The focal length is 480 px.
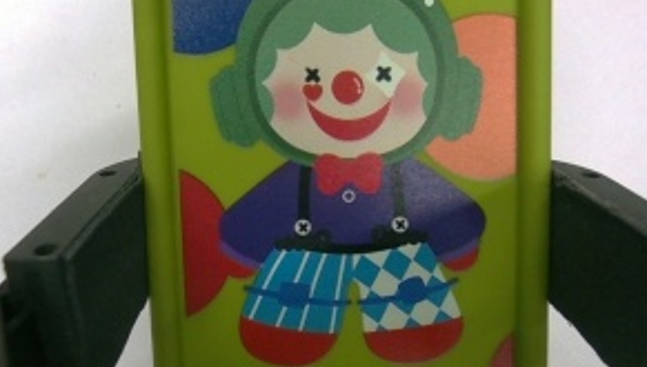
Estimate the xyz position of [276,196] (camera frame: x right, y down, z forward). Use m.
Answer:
(-0.008, 0.002, 0.078)

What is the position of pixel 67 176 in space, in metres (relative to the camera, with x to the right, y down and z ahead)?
(-0.085, -0.002, 0.156)

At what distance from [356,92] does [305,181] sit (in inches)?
0.65

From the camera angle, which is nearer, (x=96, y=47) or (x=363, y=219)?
(x=363, y=219)

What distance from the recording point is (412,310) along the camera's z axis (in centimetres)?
8.2

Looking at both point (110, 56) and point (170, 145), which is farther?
point (110, 56)

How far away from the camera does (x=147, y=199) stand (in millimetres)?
78

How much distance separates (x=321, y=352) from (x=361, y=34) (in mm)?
52

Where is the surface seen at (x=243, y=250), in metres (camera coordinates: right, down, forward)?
(-0.013, 0.011, 0.079)

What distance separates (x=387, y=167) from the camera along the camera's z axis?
7.9cm

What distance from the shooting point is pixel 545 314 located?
87mm

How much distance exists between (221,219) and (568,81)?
158 millimetres

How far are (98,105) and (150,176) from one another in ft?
0.340

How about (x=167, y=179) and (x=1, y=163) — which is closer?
(x=167, y=179)

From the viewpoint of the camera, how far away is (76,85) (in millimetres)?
165

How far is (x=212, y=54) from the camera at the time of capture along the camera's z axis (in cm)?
7.4

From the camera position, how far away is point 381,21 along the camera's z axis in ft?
0.245

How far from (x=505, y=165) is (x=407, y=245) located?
0.068 ft

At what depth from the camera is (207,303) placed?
0.265 feet

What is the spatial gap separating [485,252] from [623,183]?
12.0cm

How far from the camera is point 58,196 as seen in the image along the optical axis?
0.503 feet
